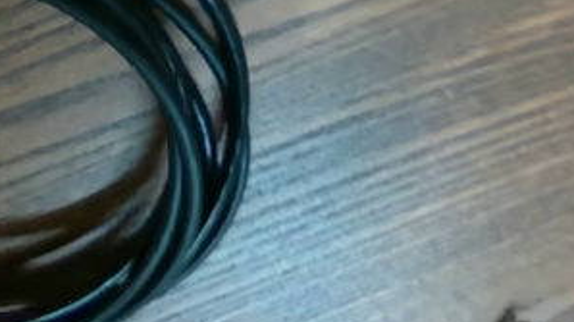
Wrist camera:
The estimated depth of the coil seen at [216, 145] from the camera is 0.145 m.
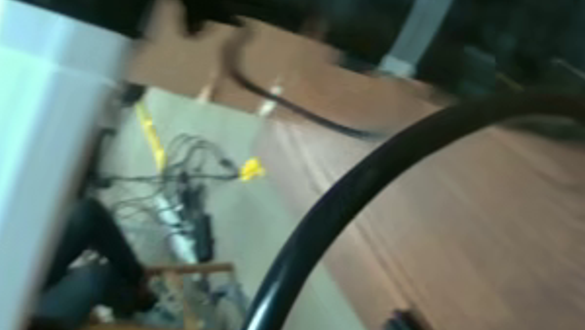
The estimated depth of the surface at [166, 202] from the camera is 3.153 m.
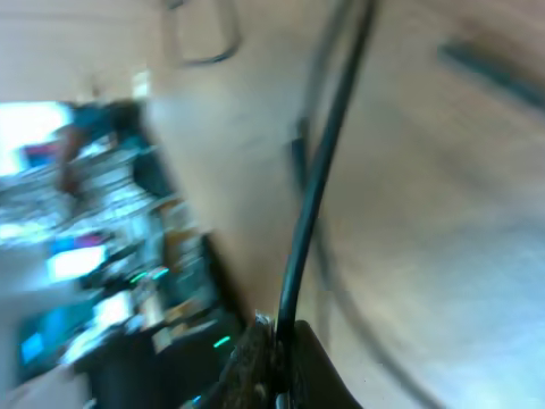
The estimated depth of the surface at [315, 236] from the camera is 0.216 m.
